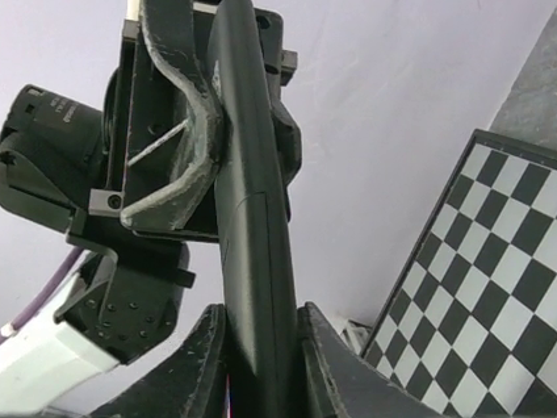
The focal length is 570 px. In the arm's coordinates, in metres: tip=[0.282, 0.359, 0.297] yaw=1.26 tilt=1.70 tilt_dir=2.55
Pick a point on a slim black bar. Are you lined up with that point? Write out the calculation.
Slim black bar: at (264, 351)
Where the gripper would land if lowered vertically: right of the image
Error right in the image ≈ 0.014 m (measured in the arm's xy plane; from this camera angle, the point appears left of the landing spot)
Error up in the image ≈ -0.031 m
Image right, in the arm's axes = (cos(yaw), sin(yaw)) = (cos(1.26), sin(1.26)) = (0.306, 0.952)
Image up, in the arm's axes = (-sin(yaw), cos(yaw)) = (-0.952, 0.306)
Move = error right × image right + error up × image up = 0.014 × (0.306, 0.952) + (-0.031) × (-0.952, 0.306) = (0.034, 0.004) m
Target = tip + move = (0.282, 0.359) + (0.034, 0.004) = (0.316, 0.363) m
Distance to move = √(0.034² + 0.004²) = 0.034 m
Lined up (within 0.02 m)? 0.034 ≥ 0.02, so no
